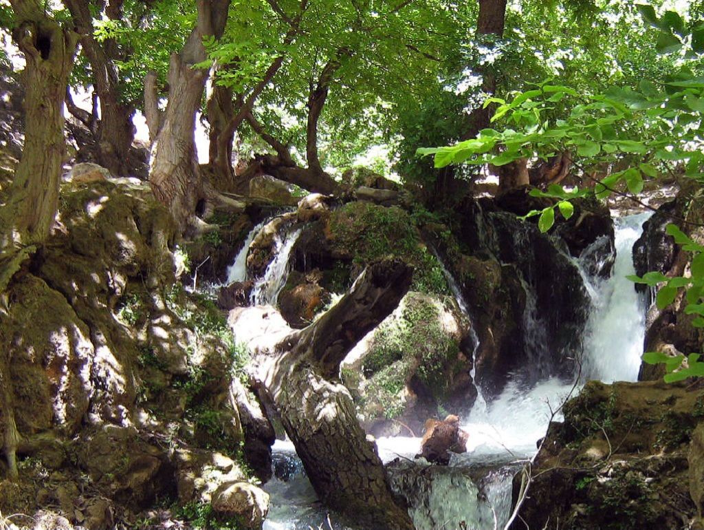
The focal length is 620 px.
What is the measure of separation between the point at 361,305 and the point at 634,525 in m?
2.96

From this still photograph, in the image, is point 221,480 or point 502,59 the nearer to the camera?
point 221,480

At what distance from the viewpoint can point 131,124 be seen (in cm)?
1541

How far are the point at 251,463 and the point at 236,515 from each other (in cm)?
163

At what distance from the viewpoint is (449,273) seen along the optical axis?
1126 cm

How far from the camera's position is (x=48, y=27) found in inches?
201

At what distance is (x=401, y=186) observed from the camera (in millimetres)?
13219

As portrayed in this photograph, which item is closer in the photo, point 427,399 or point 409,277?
point 409,277

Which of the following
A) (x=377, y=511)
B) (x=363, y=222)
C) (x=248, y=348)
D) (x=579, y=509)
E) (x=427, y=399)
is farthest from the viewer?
(x=363, y=222)

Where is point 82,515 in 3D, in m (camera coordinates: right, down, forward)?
(-1.88, 1.75, 4.35)

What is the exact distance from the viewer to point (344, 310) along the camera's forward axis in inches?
248

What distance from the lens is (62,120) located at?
5.34m

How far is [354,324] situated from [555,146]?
4663 mm

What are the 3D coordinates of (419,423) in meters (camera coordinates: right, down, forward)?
(1.00, 2.34, 9.19)

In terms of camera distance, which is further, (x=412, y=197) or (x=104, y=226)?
(x=412, y=197)

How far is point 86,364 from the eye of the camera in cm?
510

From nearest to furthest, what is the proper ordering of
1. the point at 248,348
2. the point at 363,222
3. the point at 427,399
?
1. the point at 248,348
2. the point at 427,399
3. the point at 363,222

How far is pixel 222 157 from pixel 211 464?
10930mm

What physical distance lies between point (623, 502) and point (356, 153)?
1811cm

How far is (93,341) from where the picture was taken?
5.32 metres

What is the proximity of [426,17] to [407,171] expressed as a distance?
3108 millimetres

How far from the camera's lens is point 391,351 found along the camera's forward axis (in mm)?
9477

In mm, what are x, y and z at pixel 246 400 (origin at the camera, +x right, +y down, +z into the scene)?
(-1155, 1479, 6816)
